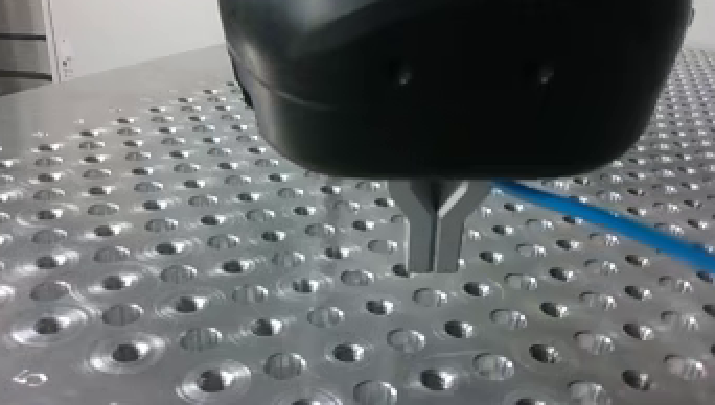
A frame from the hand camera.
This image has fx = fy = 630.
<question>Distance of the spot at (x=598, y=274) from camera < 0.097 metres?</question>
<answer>no</answer>
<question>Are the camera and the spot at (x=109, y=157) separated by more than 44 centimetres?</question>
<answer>no</answer>
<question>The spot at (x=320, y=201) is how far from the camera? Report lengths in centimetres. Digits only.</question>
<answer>20.8</answer>
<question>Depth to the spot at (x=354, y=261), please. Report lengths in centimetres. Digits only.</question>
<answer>17.3</answer>
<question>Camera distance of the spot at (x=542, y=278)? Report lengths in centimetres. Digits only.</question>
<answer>17.3</answer>
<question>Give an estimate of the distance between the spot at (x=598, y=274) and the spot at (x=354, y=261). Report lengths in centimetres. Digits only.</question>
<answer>7.0</answer>
